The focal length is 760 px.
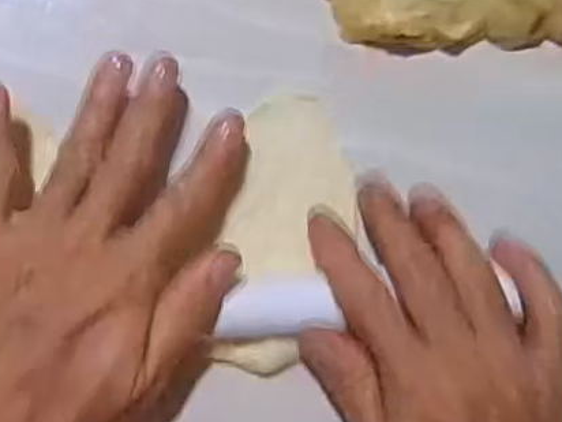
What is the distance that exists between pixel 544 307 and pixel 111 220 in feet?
0.591

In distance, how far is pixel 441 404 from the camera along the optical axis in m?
0.306

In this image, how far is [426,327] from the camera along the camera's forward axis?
1.037ft

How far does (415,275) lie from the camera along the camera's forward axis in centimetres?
31.9

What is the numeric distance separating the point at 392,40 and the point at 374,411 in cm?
16.3

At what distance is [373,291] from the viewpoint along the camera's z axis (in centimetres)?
31.4

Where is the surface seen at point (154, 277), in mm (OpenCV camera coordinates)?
(-50, 25, 301)

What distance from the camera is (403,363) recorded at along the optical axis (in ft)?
1.014

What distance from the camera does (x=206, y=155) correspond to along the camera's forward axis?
316 millimetres

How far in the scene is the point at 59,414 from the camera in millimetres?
280

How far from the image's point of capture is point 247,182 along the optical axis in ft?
1.134

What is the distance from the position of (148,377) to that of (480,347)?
0.131 metres

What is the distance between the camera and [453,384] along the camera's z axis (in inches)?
12.16

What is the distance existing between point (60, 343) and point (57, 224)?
4.6 centimetres

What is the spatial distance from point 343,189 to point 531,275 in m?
0.086

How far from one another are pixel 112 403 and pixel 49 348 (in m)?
0.031

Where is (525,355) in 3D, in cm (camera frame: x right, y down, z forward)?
(9.5, 5.5, 31.8)

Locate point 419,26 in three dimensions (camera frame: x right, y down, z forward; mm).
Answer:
(62, -84, 341)
